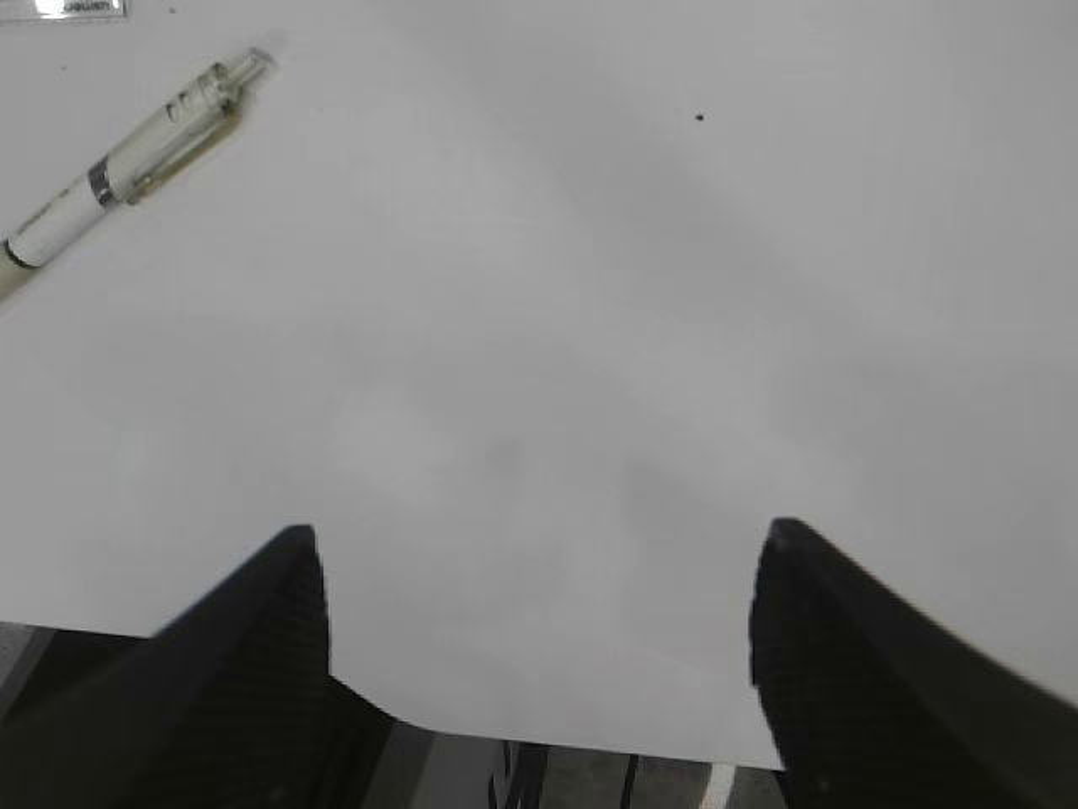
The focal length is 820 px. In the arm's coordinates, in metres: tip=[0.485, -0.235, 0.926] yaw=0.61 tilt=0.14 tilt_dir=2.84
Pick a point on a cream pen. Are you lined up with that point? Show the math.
Cream pen: pixel (118, 164)
Where the gripper would land: (564, 317)
Offset right in the picture: about -0.129 m
Offset up in the picture: about 0.045 m
Picture right, in the arm's axes = (cos(yaw), sin(yaw)) = (cos(0.61), sin(0.61)) = (0.820, 0.573)
Picture up, in the arm's axes = (-sin(yaw), cos(yaw)) = (-0.573, 0.820)
Move = offset right * picture right + offset up * picture up = -0.129 * (0.820, 0.573) + 0.045 * (-0.573, 0.820) = (-0.132, -0.037) m
New position = tip + move = (0.485, -0.235) + (-0.132, -0.037) = (0.353, -0.272) m
Distance to move = sqrt((-0.132)^2 + (-0.037)^2) = 0.137 m
Lined up (within 0.02 m)? 0.137 >= 0.02, so no
